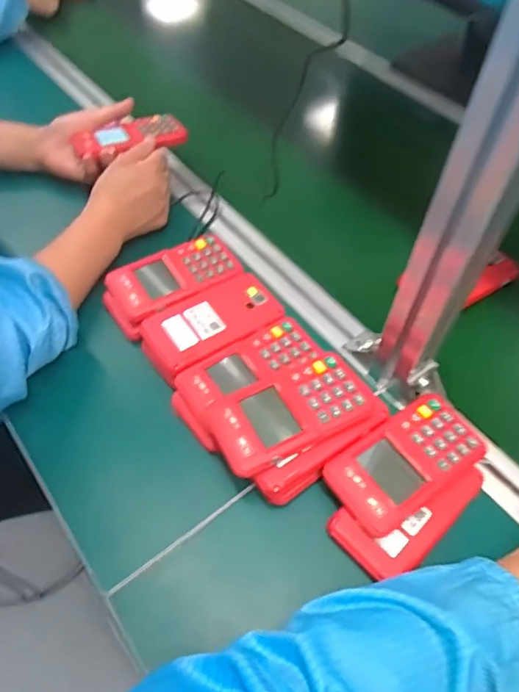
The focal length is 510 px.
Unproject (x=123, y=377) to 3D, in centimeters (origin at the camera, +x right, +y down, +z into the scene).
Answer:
(-13.3, 3.1, 50.5)

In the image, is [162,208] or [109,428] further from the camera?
[162,208]

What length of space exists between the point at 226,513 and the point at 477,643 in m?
0.197

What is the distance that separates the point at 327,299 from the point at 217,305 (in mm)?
127

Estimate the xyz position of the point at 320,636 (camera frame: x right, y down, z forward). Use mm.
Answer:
(36, 172, 304)

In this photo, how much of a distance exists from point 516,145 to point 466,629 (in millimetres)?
277

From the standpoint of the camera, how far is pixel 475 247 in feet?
1.067

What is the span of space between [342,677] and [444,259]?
10.48 inches

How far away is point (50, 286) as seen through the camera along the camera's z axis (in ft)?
1.497

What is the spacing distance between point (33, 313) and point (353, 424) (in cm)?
28.9

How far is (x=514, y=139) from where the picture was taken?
0.886ft

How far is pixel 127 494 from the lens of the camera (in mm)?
489

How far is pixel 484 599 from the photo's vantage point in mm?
325

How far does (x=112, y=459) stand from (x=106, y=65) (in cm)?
92.9

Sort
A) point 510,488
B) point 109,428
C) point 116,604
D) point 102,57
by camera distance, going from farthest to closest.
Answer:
point 102,57
point 109,428
point 510,488
point 116,604

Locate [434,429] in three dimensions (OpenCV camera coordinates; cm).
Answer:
(14.7, 7.0, 43.3)

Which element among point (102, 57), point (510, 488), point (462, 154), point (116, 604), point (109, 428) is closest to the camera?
point (462, 154)

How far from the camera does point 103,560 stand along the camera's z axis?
0.472m

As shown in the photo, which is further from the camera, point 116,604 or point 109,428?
point 109,428

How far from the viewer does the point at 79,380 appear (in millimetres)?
494

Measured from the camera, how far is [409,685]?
0.968ft

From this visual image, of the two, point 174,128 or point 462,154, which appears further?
point 174,128

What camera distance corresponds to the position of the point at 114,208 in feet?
1.782
